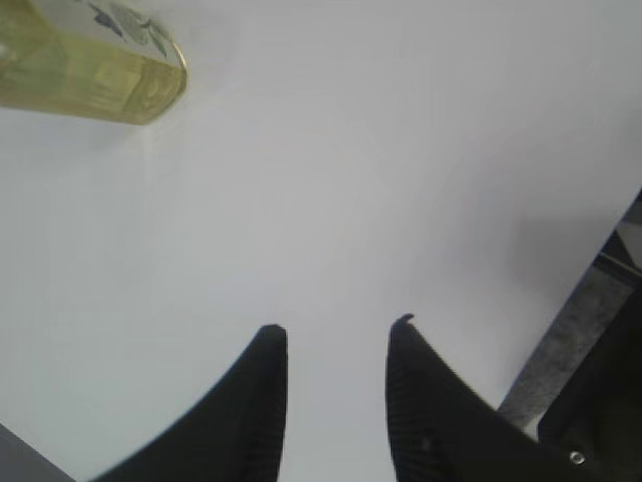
Seen from the camera, of the bottle at pixel <86, 70> and the spot at pixel <70, 367> the further one is the spot at pixel <70, 367>.
The bottle at pixel <86, 70> and the spot at pixel <30, 146> sit about 15.3 cm from each other.
Looking at the spot at pixel <479, 116> and the spot at pixel <424, 443>, the one further back is the spot at pixel <479, 116>.
